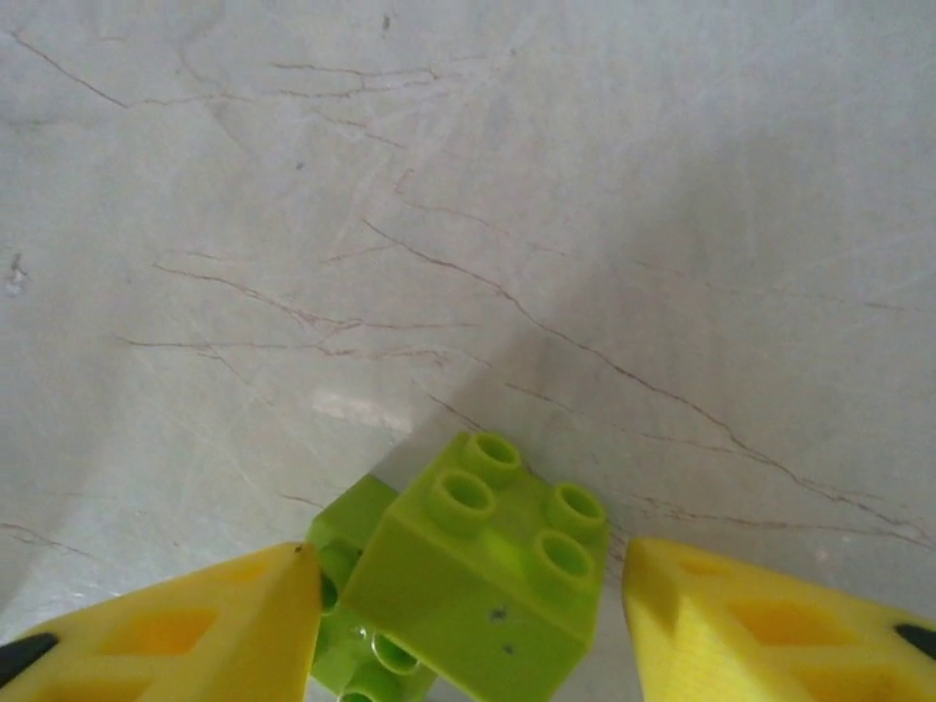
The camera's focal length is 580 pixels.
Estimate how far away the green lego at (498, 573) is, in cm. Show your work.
Physical size ~ 3.2 cm
Edge pixels: (393, 505), (593, 634)
Size in pixels = sqrt((593 - 393)**2 + (634 - 505)**2) = 238 px
Distance = focal length * physical size / size in pixels = 580 * 3.2 / 238 = 7.8 cm
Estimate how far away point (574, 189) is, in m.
0.090
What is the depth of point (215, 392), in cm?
12.3
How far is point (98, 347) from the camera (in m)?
0.131
